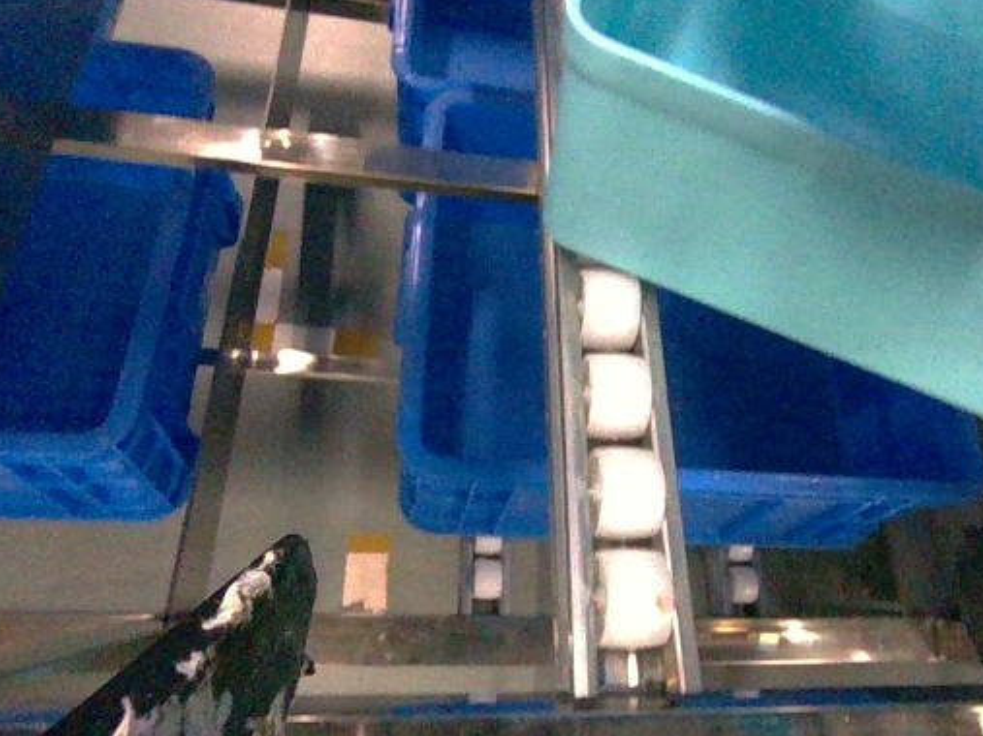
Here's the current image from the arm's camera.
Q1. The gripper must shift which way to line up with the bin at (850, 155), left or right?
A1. right

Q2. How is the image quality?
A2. Grainy and slightly blurry

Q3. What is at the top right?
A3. A light teal plastic bin

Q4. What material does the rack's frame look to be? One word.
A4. Metal

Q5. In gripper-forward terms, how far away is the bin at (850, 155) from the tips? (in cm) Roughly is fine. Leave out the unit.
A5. 12

